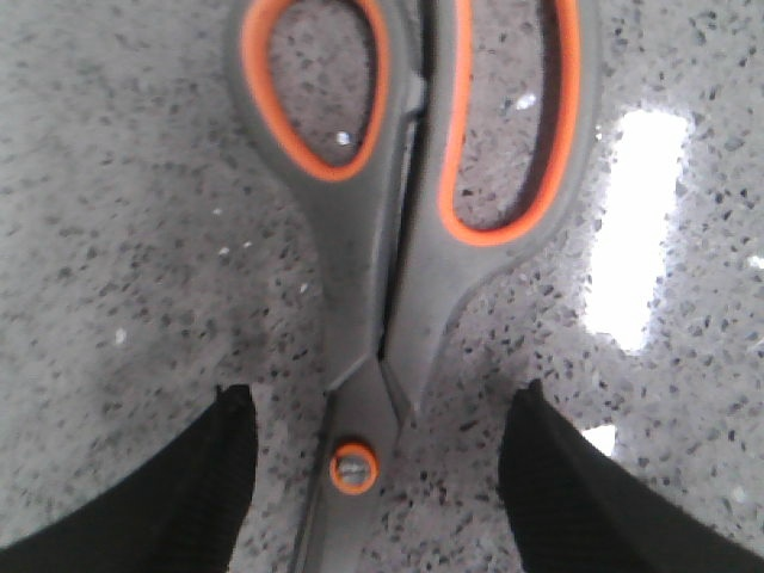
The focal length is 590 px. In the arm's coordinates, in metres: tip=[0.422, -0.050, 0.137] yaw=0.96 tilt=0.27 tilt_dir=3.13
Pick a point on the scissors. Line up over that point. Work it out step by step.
Scissors: at (382, 276)
Going straight down, the gripper lands at: (386, 412)
Error right in the image ≈ -0.002 m
Error up in the image ≈ 0.029 m
Image right, in the arm's axes = (cos(yaw), sin(yaw)) = (cos(0.96), sin(0.96)) = (0.574, 0.819)
Image up, in the arm's axes = (-sin(yaw), cos(yaw)) = (-0.819, 0.574)
Move = error right × image right + error up × image up = -0.002 × (0.574, 0.819) + 0.029 × (-0.819, 0.574) = (-0.025, 0.015) m
Target = tip + move = (0.422, -0.050) + (-0.025, 0.015) = (0.397, -0.035) m
Length of the move = √((-0.025)² + 0.015²) = 0.029 m
Lined up before the move (within 0.02 m)? 0.029 ≥ 0.02, so no
